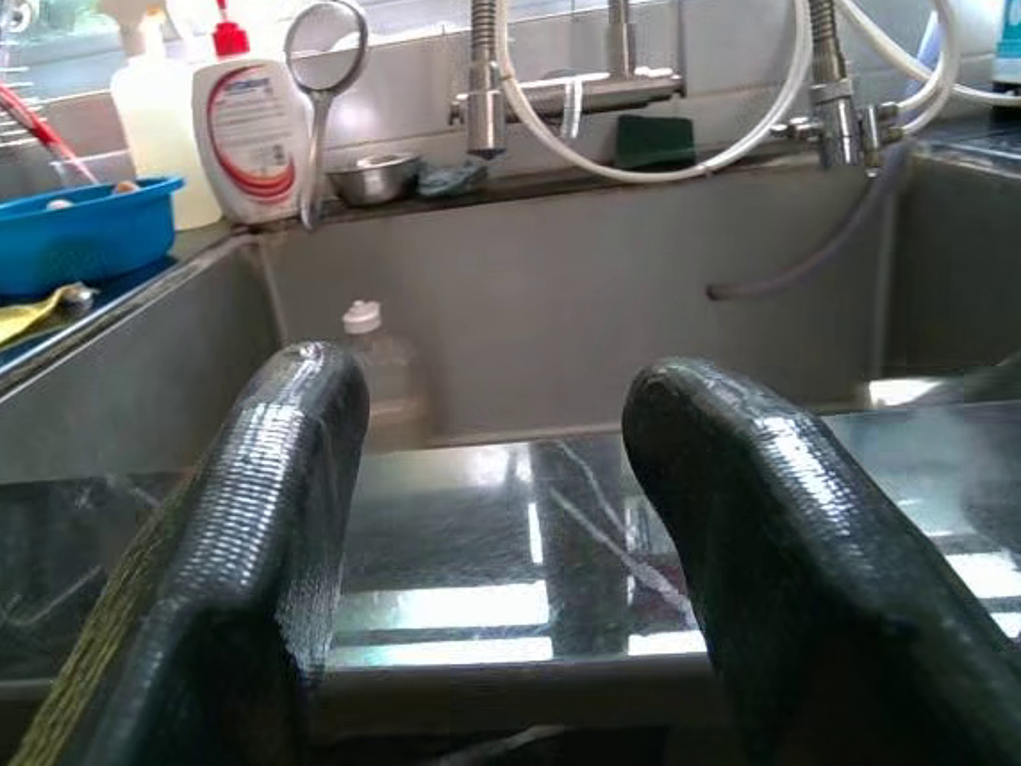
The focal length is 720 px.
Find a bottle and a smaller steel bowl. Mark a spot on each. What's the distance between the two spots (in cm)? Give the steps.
Bottle: pixel (150, 88), depth ≈ 59.6 cm
Smaller steel bowl: pixel (384, 177), depth ≈ 59.2 cm
Gap in the image plane ≈ 21.0 cm
Depth gap = 59.6 - 59.2 = 0.4 cm
Straight-line distance = √(gap in the image plane² + depth gap²) = √(21.0² + 0.4²) = 21.0 cm
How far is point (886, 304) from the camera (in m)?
0.57
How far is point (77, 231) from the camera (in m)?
0.45
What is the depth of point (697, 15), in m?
0.57
